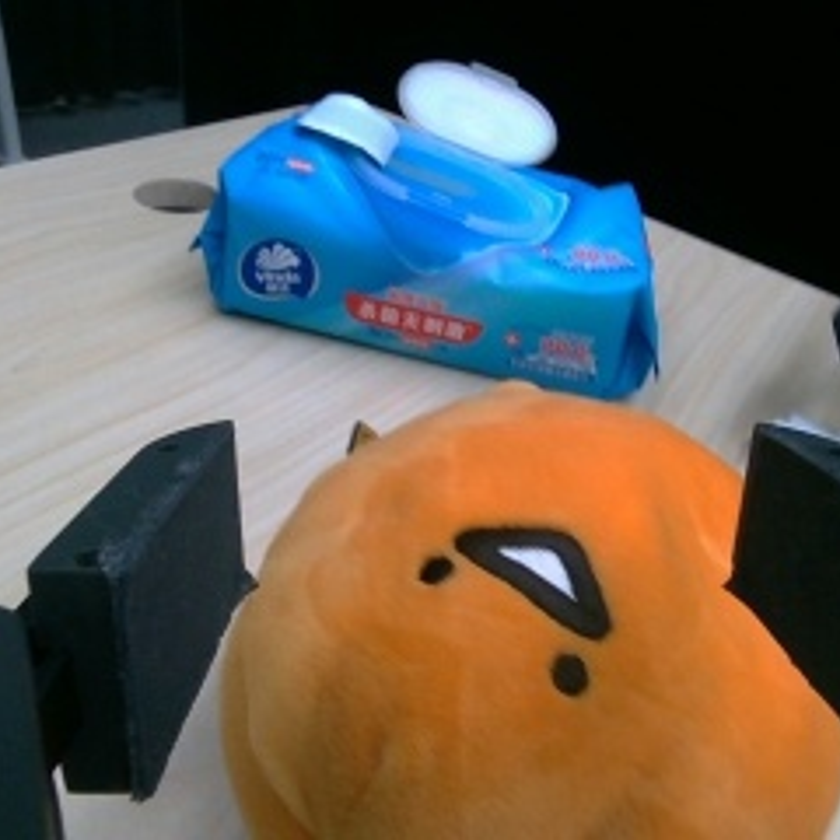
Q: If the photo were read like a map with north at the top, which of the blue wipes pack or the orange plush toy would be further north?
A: the blue wipes pack
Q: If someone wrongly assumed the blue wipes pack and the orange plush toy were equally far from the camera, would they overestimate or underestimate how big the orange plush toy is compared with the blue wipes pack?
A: overestimate
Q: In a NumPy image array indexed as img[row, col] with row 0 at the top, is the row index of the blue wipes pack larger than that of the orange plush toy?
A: no
